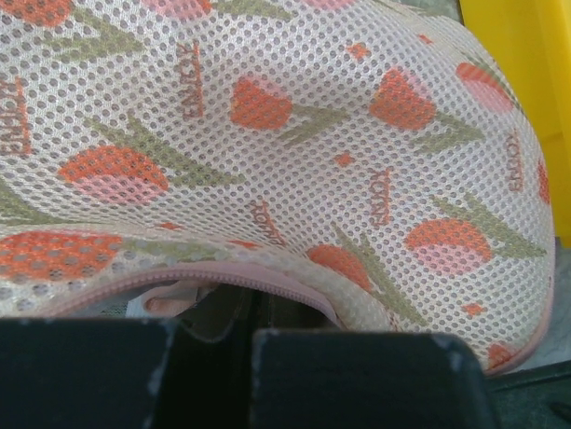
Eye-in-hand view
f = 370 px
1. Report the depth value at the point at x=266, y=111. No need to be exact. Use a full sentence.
In this image, the depth of the point at x=266, y=111 is roughly 12 cm.
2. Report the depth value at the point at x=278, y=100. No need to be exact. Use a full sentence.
The point at x=278, y=100 appears at a camera distance of 12 cm.
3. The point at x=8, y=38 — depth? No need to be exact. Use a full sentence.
The range from the camera to the point at x=8, y=38 is 10 cm.
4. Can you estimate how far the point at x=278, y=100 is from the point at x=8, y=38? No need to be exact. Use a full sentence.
From the point at x=8, y=38 to the point at x=278, y=100 it is 8 cm.
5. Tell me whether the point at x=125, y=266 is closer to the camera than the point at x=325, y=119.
Yes
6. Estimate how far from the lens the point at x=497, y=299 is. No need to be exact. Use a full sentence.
Seen from the camera, the point at x=497, y=299 lies at a depth of 13 cm.
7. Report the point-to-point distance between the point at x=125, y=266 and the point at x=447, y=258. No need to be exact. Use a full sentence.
The point at x=125, y=266 and the point at x=447, y=258 are 11 cm apart.
